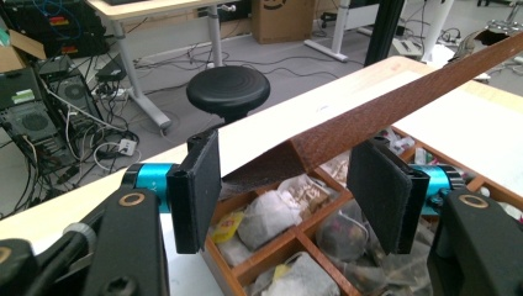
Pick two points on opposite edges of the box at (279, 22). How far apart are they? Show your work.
Real size: about 57.2 cm
Endpoints: (252, 22), (312, 22)
Apparent size = 312 - 252 = 60 px
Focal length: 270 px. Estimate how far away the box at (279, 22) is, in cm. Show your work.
Distance = focal length * real size / apparent size = 270 * 57.2 / 60 = 257.4 cm
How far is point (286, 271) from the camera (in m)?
0.194
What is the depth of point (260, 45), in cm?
252.2
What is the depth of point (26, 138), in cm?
112.9
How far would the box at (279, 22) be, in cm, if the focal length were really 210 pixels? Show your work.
Distance = focal length * real size / apparent size = 210 * 57.2 / 60 = 200.2 cm
